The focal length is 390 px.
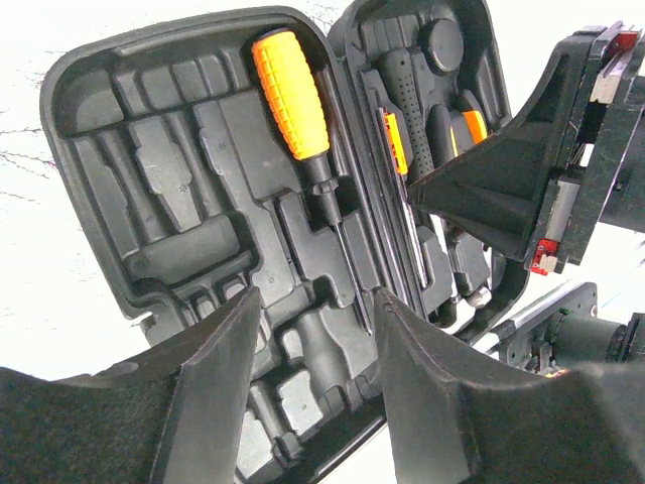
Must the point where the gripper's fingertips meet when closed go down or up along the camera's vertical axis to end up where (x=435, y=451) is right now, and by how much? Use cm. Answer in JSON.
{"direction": "down", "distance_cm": 1.9}

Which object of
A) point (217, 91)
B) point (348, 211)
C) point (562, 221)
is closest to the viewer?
point (562, 221)

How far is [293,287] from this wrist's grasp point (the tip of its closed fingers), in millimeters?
70

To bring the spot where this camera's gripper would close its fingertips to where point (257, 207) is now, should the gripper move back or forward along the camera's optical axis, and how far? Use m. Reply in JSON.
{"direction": "forward", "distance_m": 0.051}

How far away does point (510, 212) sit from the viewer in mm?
196

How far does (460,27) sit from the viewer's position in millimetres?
287

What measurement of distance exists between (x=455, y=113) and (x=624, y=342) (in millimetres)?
282

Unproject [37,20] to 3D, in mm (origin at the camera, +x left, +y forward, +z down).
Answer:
(121, 164, -96)

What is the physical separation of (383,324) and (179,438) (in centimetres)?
7.7

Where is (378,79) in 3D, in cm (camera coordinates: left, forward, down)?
(-3.4, 24.4, -10.5)

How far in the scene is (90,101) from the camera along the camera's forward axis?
16.8 cm

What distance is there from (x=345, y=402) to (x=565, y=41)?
235mm

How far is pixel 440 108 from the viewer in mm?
271

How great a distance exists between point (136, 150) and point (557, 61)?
6.73 inches

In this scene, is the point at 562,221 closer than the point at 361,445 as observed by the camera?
Yes

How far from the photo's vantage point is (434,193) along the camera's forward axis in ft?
0.74

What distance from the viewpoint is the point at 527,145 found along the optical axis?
0.576 feet

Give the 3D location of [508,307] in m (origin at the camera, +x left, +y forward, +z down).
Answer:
(-0.155, 0.329, 0.050)

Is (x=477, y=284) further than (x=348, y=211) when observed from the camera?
Yes

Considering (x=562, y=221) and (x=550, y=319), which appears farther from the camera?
(x=550, y=319)

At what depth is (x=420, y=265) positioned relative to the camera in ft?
0.88

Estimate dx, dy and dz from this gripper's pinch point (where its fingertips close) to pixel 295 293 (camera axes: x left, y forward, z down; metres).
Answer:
(0.014, 0.087, 0.009)

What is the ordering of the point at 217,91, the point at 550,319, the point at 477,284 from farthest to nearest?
1. the point at 550,319
2. the point at 477,284
3. the point at 217,91

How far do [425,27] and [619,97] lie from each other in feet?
0.59

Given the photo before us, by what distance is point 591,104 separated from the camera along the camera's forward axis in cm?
14.9

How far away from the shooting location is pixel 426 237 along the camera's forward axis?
0.904ft

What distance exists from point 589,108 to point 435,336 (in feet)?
0.39
